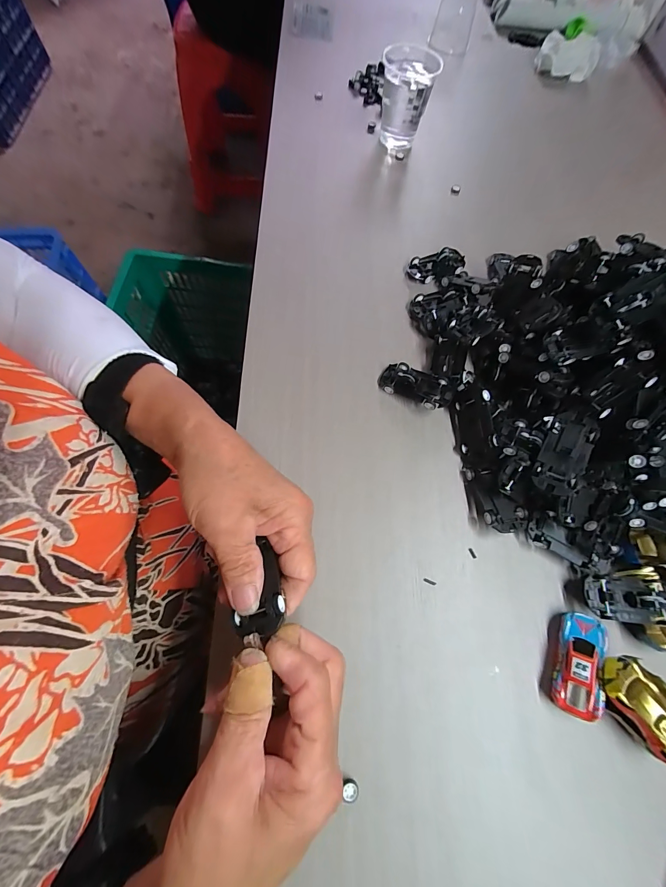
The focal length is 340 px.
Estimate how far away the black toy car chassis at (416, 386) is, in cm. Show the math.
Endpoints: (380, 373), (452, 400)
Actual size ≈ 6.8 cm
Size in the image = √((452 - 380)² + (400 - 373)²) = 77 px
Distance = focal length · actual size / size in the image = 340 · 6.8 / 77 = 30.0 cm
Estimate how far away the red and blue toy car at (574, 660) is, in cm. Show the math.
Endpoints: (577, 612), (574, 716)
Actual size ≈ 7.2 cm
Size in the image = √((577 - 574)² + (716 - 612)²) = 104 px
Distance = focal length · actual size / size in the image = 340 · 7.2 / 104 = 23.5 cm
